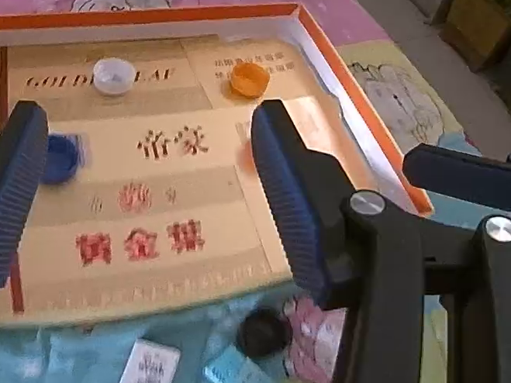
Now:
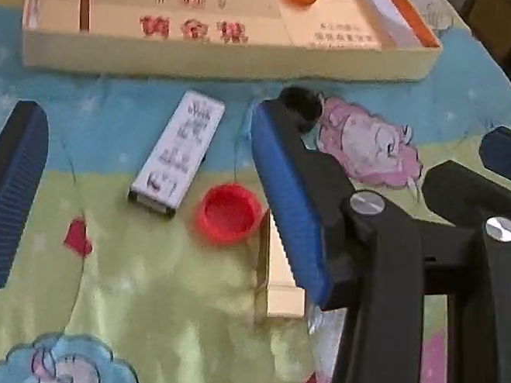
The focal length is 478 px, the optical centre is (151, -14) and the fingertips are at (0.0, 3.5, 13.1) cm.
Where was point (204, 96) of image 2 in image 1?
[156, 345]
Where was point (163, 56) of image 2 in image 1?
[106, 300]
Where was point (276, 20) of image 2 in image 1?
[237, 203]
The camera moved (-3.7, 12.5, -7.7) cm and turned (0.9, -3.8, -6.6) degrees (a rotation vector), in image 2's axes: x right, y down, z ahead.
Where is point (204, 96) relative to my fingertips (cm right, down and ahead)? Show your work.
In image 1: (156, 345)
Lens distortion: too large to triangulate
Depth ≈ 26.8 cm
Right of the camera = (x - centre x) * depth / focal length = (204 - 151) * 26.8 / 478 = 3.0 cm
Down from the camera = (y - centre y) * depth / focal length = (96 - (-14)) * 26.8 / 478 = 6.2 cm
From the fingertips = (right, down, depth) - fingertips = (3.0, 6.2, 26.8) - (0.0, 3.5, 13.1) = (3.0, 2.7, 13.7) cm
Between the fingers? no
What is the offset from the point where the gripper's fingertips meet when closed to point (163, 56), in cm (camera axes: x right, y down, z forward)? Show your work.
In image 1: (106, 300)
Lens distortion: too large to triangulate
Depth ≈ 27.3 cm
Right of the camera = (x - centre x) * depth / focal length = (163 - 151) * 27.3 / 478 = 0.7 cm
Down from the camera = (y - centre y) * depth / focal length = (56 - (-14)) * 27.3 / 478 = 4.0 cm
From the fingertips = (right, down, depth) - fingertips = (0.7, 4.0, 27.3) - (0.0, 3.5, 13.1) = (0.7, 0.5, 14.2) cm
Between the fingers? no
